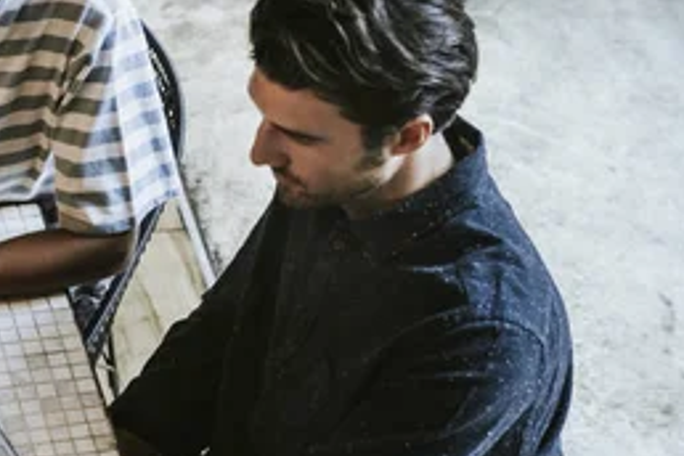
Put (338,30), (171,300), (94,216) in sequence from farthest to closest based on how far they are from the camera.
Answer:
(171,300) > (94,216) > (338,30)

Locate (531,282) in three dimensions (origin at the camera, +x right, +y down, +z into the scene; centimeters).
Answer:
(18, 5, 185)

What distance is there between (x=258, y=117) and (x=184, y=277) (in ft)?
1.43

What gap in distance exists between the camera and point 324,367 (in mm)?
1950

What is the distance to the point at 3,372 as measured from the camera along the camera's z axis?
2.05m

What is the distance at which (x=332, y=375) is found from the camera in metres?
1.94

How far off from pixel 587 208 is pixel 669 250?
0.18 metres

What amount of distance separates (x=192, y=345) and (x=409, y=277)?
1.48ft

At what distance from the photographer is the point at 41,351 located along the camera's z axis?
2086 millimetres

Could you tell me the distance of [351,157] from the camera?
1.86 metres

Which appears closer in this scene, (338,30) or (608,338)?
(338,30)

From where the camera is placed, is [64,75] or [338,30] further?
[64,75]

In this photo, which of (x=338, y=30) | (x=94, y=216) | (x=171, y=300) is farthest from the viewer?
(x=171, y=300)

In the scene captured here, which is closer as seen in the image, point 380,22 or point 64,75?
point 380,22

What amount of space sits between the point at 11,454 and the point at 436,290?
1.53ft

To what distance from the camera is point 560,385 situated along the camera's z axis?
74.7 inches

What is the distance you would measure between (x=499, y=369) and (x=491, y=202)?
19 cm

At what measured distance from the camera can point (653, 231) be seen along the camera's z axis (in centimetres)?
370

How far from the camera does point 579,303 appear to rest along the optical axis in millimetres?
3526

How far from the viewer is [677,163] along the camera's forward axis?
152 inches

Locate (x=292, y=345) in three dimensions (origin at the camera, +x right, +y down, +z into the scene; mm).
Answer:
(-51, 124, 2004)

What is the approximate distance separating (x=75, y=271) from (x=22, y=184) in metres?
0.28

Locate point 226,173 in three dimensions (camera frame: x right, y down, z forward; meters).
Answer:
(-0.22, -0.10, 3.62)
